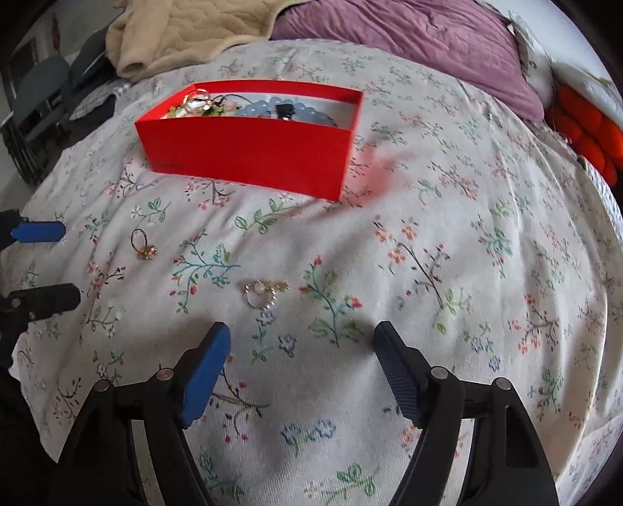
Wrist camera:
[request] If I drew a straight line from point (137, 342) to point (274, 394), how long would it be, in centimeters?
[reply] 8.3
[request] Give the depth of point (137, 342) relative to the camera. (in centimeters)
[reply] 10.2
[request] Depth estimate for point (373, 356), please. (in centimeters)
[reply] 10.8
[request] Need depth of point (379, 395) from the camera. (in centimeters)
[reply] 9.6
